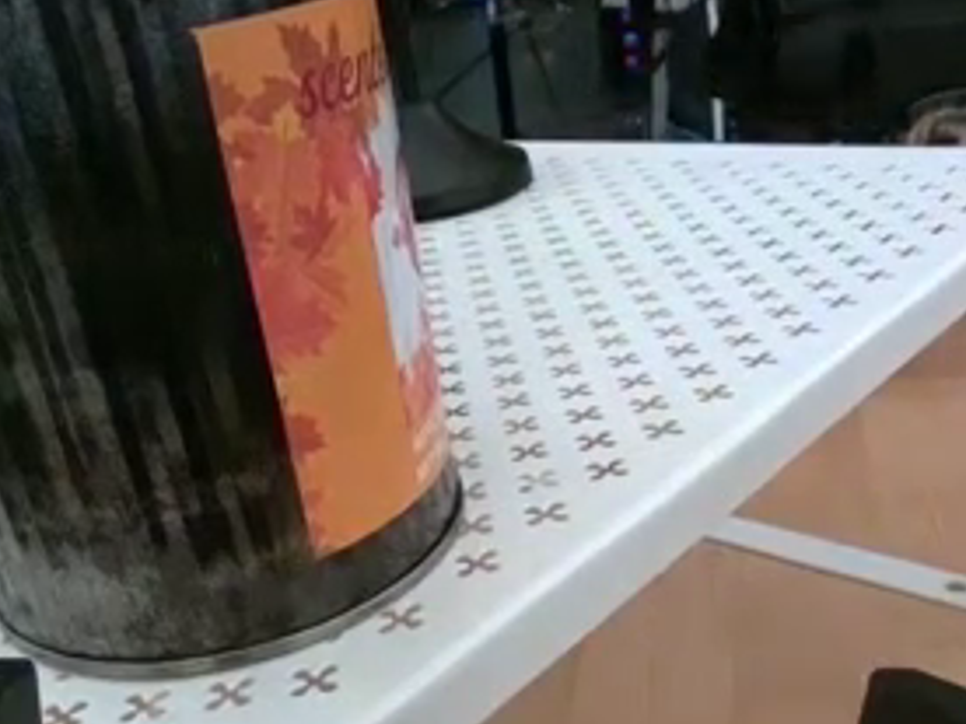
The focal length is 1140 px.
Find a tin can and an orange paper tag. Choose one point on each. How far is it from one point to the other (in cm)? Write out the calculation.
Tin can: pixel (113, 152), depth ≈ 12.1 cm
Orange paper tag: pixel (295, 61), depth ≈ 12.5 cm
Gap across the image ≈ 2.2 cm
Depth gap = 12.5 − 12.1 = 0.4 cm
Distance = √(gap across the image² + depth gap²) = √(2.2² + 0.4²) = 2.2 cm
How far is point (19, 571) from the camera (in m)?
0.153
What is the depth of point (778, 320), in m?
0.223
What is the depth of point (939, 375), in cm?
51.1
